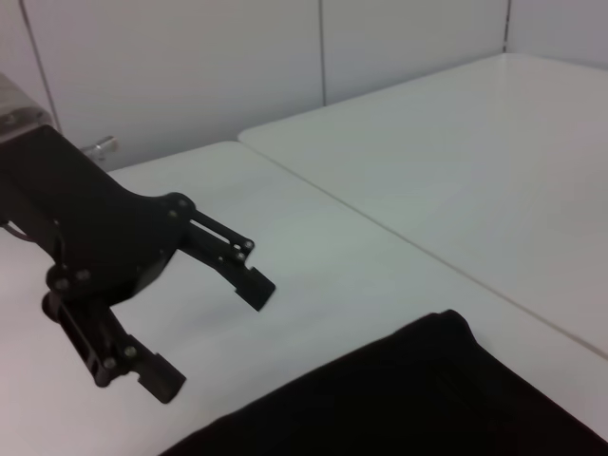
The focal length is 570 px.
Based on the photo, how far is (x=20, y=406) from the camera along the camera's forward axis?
1.326ft

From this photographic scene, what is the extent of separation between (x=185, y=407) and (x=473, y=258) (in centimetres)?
28.1

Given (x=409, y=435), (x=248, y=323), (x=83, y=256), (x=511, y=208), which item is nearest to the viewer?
(x=83, y=256)

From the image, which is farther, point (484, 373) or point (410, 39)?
point (410, 39)

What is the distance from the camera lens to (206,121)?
864mm

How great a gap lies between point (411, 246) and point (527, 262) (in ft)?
0.336

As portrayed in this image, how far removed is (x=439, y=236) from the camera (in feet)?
1.826

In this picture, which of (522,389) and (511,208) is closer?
(522,389)

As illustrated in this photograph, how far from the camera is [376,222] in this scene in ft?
1.935

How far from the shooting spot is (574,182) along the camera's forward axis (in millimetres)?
633

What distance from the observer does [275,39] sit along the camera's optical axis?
2.813ft

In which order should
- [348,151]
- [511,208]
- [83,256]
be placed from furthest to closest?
1. [348,151]
2. [511,208]
3. [83,256]

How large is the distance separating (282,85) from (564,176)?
1.452 feet

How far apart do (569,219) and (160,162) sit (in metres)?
0.503

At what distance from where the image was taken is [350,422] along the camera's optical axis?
36.4 centimetres

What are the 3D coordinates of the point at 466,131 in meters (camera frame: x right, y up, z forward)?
(0.212, 0.132, 0.781)

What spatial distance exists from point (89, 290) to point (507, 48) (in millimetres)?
1004

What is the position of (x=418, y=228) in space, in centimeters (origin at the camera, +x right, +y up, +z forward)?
(10.8, 0.1, 57.2)

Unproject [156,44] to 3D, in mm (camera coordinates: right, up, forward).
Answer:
(-207, 250, 782)

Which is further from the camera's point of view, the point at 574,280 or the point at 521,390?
the point at 574,280

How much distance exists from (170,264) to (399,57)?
608 millimetres

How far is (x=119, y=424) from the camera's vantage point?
0.383m

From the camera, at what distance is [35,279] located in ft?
1.785
